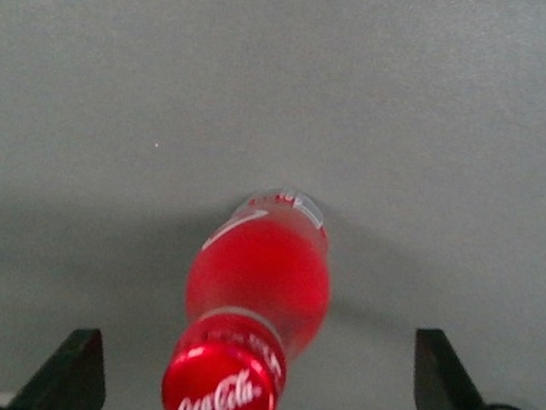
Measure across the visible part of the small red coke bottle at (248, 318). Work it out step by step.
Real span ≈ 4.1 cm
Edge pixels: (186, 303), (314, 335)
Span in pixels = √((314 - 186)² + (335 - 303)²) = 132 px
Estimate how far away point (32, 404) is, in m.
0.11
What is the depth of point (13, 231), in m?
0.31
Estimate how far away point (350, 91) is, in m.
0.30
